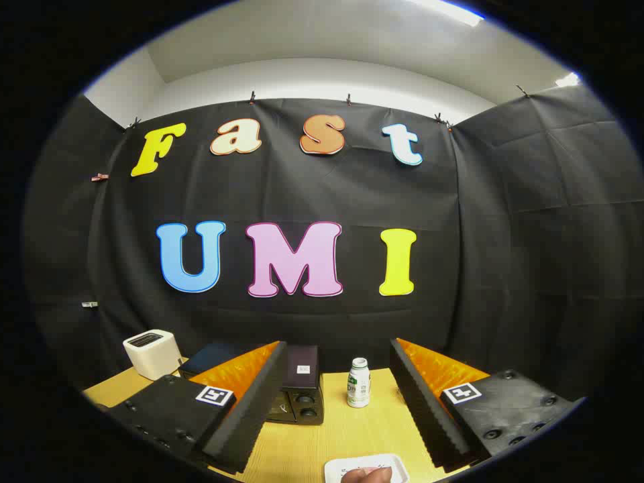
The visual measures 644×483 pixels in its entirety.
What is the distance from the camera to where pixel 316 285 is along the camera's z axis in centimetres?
80.2

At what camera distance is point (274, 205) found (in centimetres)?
81.6

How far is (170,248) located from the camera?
2.469 feet

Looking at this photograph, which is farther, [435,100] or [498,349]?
[435,100]

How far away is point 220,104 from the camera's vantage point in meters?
0.83

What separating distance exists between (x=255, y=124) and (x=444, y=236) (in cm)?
104.2

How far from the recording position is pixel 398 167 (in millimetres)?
901

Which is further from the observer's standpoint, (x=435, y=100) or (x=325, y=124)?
(x=435, y=100)

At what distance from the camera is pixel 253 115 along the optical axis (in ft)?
2.76

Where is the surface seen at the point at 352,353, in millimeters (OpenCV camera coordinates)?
(116, 522, 784)

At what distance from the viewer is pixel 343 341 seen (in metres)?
0.79

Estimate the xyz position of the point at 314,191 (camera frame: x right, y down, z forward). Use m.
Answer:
(-0.032, -0.223, 0.837)

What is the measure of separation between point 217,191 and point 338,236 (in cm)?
52.9

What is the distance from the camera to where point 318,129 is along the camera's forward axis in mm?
871

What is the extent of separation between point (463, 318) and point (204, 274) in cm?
114.9

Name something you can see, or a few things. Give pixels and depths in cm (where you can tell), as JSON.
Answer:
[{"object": "light wooden table", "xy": [369, 423]}, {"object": "white pop-up toaster", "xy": [151, 354]}, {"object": "white tray", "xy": [336, 469]}, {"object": "small white bottle", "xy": [359, 383], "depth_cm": 43.0}]

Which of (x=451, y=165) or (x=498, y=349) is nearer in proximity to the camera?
(x=498, y=349)

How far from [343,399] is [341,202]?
31.31 inches
